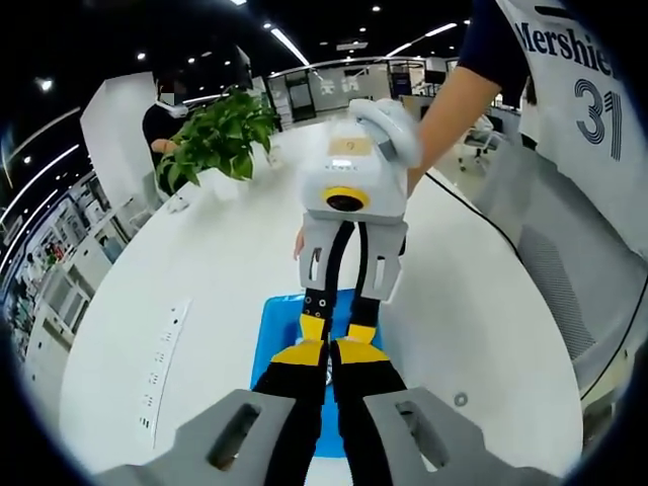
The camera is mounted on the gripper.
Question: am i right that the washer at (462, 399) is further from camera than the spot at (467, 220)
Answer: no

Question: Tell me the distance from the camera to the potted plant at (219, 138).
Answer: 17.7 inches

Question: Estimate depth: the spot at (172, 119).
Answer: 35.9 inches

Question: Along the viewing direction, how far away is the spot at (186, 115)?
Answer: 39.3 inches

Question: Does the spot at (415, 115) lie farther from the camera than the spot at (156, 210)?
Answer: yes

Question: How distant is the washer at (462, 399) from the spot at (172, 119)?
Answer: 65.1 inches

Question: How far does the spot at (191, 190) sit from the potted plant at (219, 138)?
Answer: 22.3 inches

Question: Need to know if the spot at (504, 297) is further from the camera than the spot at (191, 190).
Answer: no

